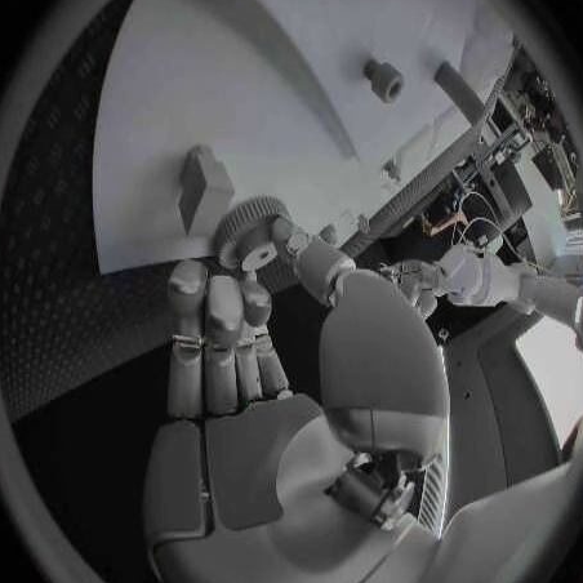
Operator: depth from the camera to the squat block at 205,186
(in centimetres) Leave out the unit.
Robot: 4.8
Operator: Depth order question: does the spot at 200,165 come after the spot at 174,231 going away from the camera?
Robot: no
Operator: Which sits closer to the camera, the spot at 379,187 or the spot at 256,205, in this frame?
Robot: spot at 256,205
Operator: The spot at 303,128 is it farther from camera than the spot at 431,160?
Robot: no
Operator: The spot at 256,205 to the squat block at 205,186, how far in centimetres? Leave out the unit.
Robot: 6.0
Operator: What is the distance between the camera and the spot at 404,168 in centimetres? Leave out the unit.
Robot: 18.3
